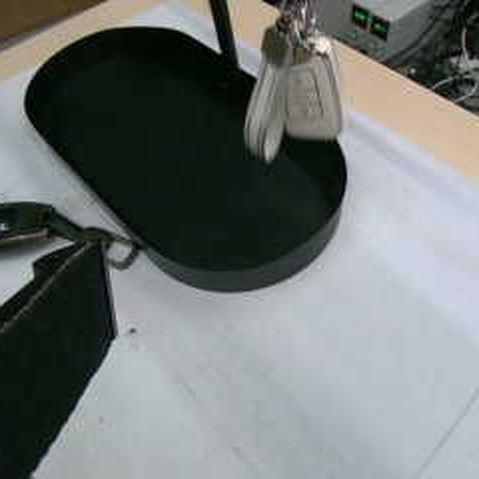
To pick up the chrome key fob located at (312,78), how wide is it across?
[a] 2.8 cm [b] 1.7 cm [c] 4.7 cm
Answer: [a]
